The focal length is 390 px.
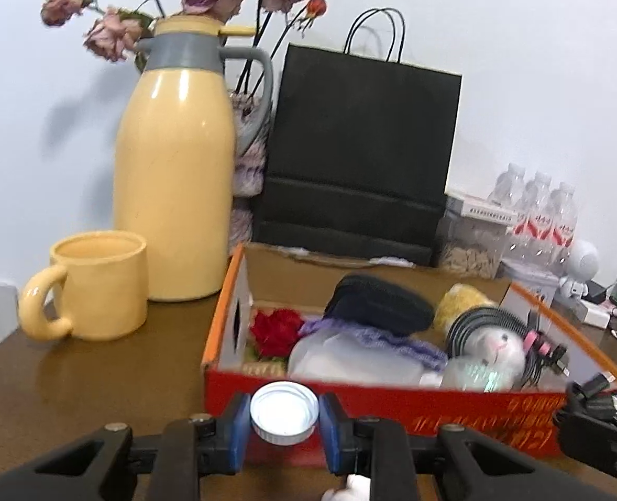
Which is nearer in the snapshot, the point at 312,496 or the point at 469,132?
the point at 312,496

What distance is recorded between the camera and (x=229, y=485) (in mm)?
186

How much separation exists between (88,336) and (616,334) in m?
0.785

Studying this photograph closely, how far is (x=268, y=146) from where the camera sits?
1.731ft

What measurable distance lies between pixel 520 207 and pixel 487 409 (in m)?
0.510

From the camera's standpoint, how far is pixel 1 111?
58.6 centimetres

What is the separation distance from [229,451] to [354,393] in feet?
0.351

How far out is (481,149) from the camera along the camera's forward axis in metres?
0.625

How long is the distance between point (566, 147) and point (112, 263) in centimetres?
76.5

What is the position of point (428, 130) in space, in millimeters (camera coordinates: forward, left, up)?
(508, -167, 170)

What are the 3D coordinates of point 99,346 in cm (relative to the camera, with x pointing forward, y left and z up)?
(29.4, 18.0, -7.8)

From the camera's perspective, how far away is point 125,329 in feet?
1.047

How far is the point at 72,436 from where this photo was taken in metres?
0.192

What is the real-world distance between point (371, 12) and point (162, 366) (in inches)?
23.95

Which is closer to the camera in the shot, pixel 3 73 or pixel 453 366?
pixel 453 366

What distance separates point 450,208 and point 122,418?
0.477m

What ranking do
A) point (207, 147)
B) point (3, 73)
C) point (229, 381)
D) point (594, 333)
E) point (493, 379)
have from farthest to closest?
point (3, 73) > point (594, 333) > point (207, 147) > point (493, 379) > point (229, 381)

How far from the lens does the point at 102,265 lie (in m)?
0.289

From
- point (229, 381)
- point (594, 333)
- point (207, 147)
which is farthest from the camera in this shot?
point (594, 333)

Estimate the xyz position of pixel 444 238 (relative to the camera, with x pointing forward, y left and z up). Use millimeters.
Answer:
(553, -201, 22)

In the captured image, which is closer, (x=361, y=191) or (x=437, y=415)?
(x=437, y=415)

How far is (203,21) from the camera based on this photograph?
351mm

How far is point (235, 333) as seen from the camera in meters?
0.284
